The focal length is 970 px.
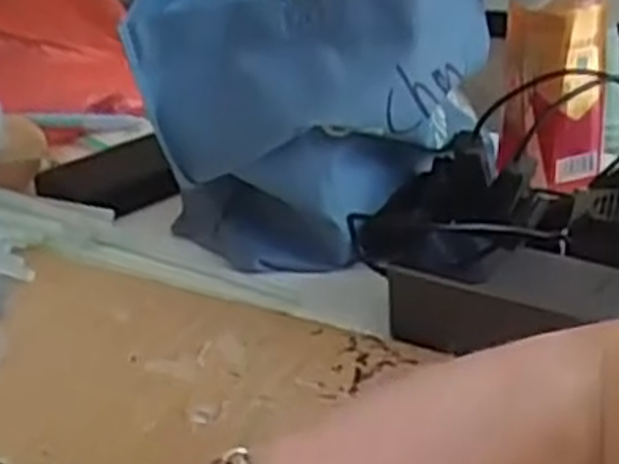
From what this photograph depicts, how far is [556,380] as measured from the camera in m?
0.307

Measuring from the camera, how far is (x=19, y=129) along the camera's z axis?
29.76 inches

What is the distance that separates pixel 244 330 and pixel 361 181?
122mm

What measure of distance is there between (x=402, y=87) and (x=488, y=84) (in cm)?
17.5

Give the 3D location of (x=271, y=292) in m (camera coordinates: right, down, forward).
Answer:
(-0.023, 0.037, 0.597)

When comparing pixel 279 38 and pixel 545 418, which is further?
pixel 279 38

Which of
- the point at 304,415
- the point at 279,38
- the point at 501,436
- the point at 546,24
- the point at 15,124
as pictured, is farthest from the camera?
the point at 15,124

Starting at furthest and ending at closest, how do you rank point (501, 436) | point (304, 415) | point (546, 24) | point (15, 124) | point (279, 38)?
1. point (15, 124)
2. point (546, 24)
3. point (279, 38)
4. point (304, 415)
5. point (501, 436)

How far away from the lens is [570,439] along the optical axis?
303mm

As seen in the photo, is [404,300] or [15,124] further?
[15,124]

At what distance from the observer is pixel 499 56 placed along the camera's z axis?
0.663 meters

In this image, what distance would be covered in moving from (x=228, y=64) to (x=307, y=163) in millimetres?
82

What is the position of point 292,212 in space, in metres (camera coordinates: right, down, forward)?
(-0.011, -0.012, 0.607)

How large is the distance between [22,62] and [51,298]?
38.2 cm

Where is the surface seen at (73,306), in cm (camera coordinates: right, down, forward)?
(-14.3, 4.5, 59.4)

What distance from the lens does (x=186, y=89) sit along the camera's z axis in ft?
1.796

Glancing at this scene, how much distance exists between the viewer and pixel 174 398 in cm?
50.1

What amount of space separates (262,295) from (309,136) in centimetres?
10.4

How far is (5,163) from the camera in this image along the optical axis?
0.724 meters

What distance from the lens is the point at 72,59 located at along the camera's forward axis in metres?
0.917

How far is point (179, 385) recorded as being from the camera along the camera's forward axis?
0.509 m

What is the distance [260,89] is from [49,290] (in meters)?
0.188

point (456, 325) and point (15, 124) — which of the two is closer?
point (456, 325)
